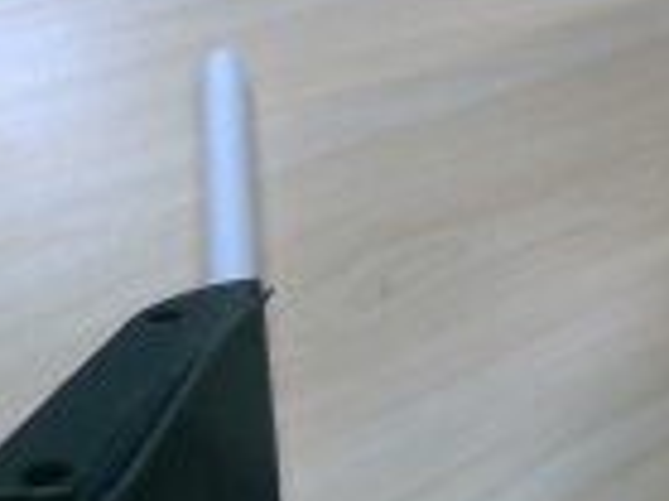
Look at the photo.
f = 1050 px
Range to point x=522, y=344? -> 26.2 cm
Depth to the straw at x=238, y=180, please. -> 29.6 cm
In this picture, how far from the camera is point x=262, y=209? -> 29.4 cm
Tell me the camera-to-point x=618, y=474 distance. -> 23.7 cm
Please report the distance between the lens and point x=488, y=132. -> 31.0 cm
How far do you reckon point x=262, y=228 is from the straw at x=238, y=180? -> 1.6 cm
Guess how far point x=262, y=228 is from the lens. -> 28.9 cm
